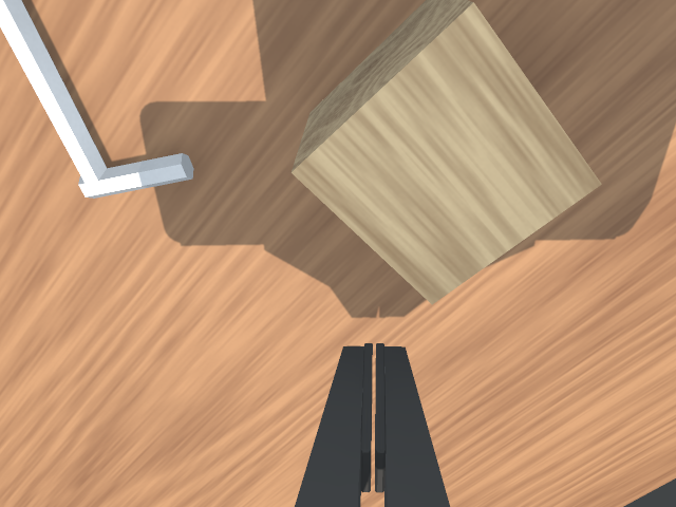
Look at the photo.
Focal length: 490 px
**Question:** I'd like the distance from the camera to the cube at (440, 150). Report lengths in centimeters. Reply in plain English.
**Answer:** The distance from the camera to the cube at (440, 150) comes out to 7.3 centimeters.

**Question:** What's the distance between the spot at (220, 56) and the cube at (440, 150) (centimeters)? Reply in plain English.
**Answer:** From the spot at (220, 56) to the cube at (440, 150) it is 5.4 centimeters.

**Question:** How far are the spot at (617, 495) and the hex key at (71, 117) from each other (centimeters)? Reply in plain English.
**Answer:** Measured point to point, the spot at (617, 495) and the hex key at (71, 117) are 21.0 centimeters apart.

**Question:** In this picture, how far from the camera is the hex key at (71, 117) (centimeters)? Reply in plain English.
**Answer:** Relative to the camera, the hex key at (71, 117) sits at a depth of 10.4 centimeters.

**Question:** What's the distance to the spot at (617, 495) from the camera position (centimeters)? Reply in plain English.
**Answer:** The distance from the camera to the spot at (617, 495) comes out to 17.4 centimeters.

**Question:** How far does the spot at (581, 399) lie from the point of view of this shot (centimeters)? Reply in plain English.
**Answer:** The estimated depth of the spot at (581, 399) from the camera is 14.8 centimeters.

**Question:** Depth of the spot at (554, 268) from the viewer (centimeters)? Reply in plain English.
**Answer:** The spot at (554, 268) is at a depth of 12.4 centimeters.

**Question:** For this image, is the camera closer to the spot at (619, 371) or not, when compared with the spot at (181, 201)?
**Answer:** no

